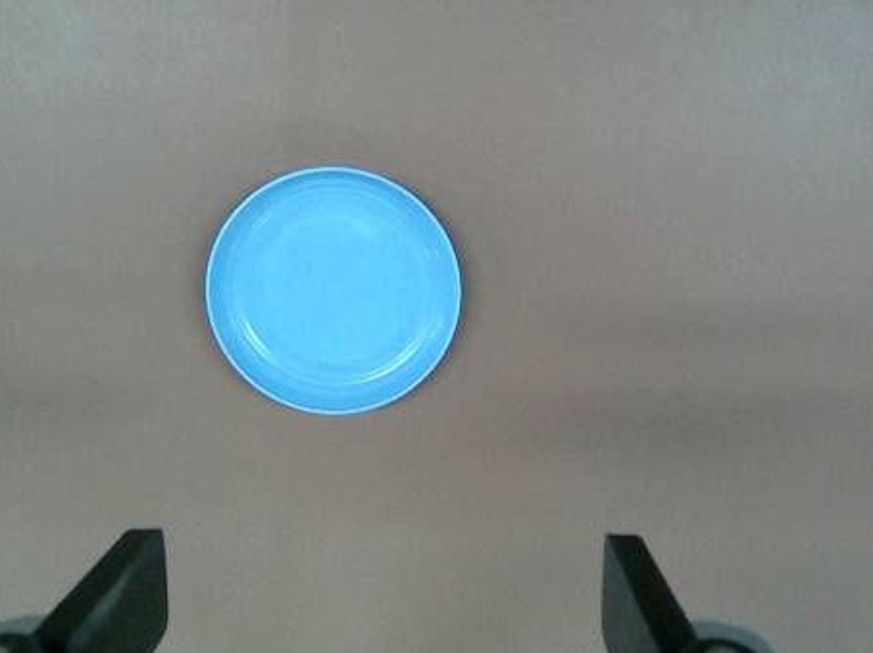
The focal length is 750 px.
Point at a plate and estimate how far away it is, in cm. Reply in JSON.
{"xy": [331, 275], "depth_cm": 59.2}
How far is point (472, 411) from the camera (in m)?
0.617
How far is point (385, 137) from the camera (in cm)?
58.4
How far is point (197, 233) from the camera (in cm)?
59.1
